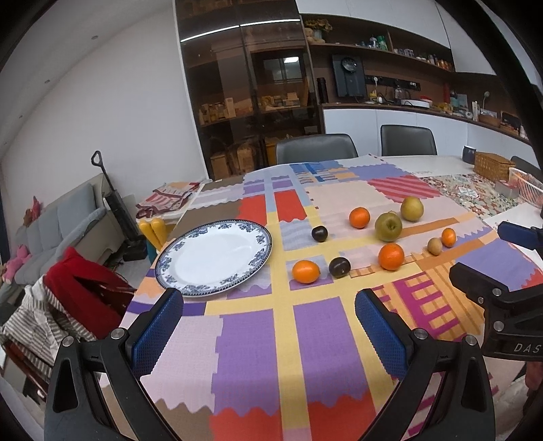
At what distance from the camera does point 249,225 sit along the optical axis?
41.8cm

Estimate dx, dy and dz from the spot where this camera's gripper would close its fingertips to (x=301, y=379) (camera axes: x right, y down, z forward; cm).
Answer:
(3.2, 11.1, 3.5)

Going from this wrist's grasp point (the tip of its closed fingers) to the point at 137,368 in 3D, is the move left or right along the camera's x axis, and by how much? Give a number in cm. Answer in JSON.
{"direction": "left", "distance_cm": 4.9}

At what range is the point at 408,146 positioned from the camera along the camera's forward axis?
0.876 meters

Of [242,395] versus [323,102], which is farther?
[323,102]

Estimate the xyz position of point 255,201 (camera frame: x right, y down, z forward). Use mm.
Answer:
(-37, -77, 546)

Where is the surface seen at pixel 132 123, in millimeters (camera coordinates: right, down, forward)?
(-1210, -954, 1379)

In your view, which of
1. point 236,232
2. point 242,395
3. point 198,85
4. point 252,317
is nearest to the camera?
point 242,395

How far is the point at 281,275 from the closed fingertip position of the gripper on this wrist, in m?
0.174

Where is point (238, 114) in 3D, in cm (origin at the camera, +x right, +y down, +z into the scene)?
(-21.4, -80.3, 126.8)

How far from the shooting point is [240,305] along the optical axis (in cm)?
26.3

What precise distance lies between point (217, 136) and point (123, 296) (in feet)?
4.176

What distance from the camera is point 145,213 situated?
4.223 feet

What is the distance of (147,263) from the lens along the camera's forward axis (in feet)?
5.487

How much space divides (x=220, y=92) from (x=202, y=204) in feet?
3.558

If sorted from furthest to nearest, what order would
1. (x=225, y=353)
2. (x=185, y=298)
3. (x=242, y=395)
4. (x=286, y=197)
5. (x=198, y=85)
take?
1. (x=198, y=85)
2. (x=286, y=197)
3. (x=185, y=298)
4. (x=225, y=353)
5. (x=242, y=395)

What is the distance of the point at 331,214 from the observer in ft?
1.400

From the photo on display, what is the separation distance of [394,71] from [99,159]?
279.6 cm

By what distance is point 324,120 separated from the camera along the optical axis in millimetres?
1150

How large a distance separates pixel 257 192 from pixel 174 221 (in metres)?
0.889

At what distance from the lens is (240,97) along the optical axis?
1.211 metres

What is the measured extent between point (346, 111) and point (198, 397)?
57.34 inches

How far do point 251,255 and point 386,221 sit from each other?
0.229m

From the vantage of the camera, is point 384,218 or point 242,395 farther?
point 384,218

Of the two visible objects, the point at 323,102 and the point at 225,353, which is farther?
the point at 323,102

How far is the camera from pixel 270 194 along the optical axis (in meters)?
0.574

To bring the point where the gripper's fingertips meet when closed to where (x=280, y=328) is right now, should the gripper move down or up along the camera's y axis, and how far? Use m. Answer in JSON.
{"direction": "down", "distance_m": 0.078}
